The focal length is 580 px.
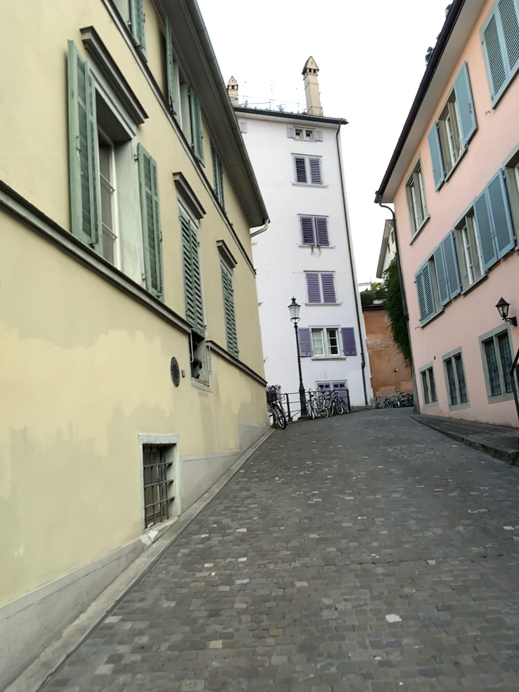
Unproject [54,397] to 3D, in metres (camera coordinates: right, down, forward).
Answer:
(-1.31, 0.34, 3.67)

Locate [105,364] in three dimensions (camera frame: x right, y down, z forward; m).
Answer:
(-1.23, 0.17, 4.59)

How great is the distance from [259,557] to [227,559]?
260 mm

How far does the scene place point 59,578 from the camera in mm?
3465

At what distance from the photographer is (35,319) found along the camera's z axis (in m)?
3.56

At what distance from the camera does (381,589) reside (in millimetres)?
3824

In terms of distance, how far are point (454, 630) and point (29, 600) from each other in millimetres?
2355

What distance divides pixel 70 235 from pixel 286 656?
3.12 metres

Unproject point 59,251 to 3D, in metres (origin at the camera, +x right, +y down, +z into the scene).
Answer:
(-1.40, -0.65, 4.03)

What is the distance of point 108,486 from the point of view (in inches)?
174

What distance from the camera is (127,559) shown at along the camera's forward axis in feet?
14.9

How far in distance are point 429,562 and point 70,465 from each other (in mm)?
2671

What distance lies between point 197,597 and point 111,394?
1.70m

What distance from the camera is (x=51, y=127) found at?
4.16 meters

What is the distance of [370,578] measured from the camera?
4.02 meters

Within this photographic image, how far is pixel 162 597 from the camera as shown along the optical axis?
12.8 ft

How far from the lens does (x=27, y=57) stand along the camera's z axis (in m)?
3.96
